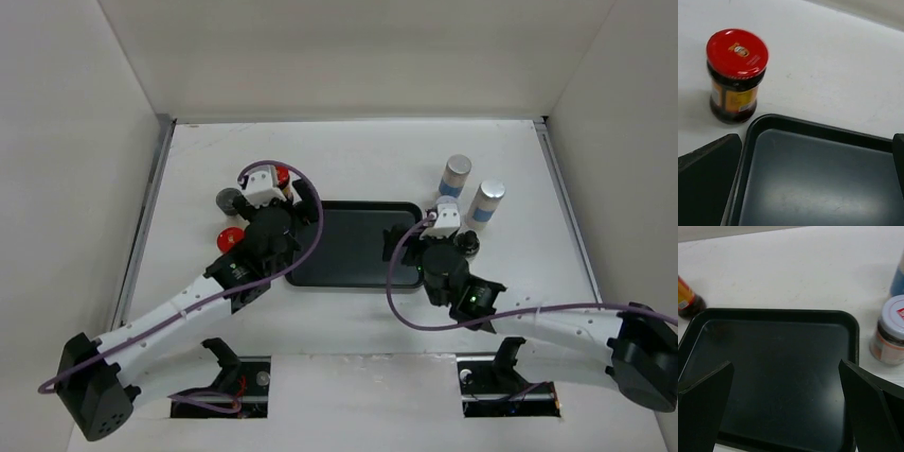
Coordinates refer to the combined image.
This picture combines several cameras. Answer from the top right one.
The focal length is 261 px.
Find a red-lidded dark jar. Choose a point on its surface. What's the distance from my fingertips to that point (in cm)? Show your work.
Where the fingertips would meet: at (815, 140), depth ~ 14.9 cm
Red-lidded dark jar: at (737, 74), depth ~ 27.4 cm
Ahead = object depth - fingertip depth = 27.4 - 14.9 = 12.5 cm
Right of the fingertips ~ -8.7 cm
Down from the fingertips ~ -5.5 cm
Straight-line distance = sqrt(ahead**2 + right**2 + down**2) = sqrt(12.5**2 + (-8.7)**2 + (-5.5)**2) = 16.2 cm
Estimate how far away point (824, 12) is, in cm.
56.6
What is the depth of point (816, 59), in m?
0.50
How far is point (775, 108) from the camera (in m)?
0.42
